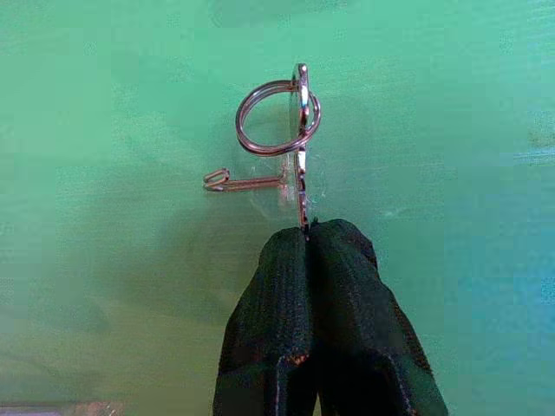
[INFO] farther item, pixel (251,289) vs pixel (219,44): pixel (219,44)
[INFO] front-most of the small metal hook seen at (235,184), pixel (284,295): pixel (284,295)
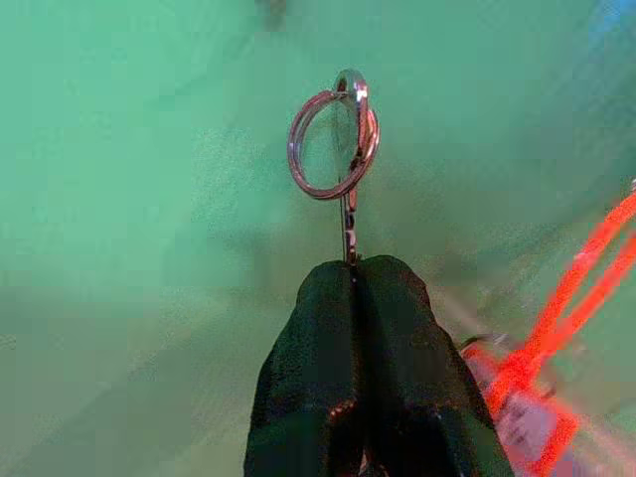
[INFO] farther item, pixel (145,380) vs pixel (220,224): pixel (145,380)
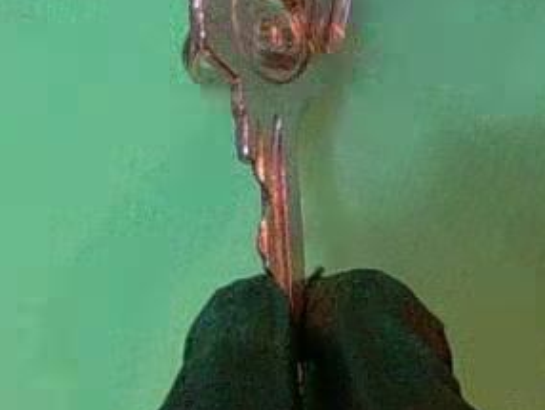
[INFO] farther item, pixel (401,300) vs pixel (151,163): pixel (151,163)
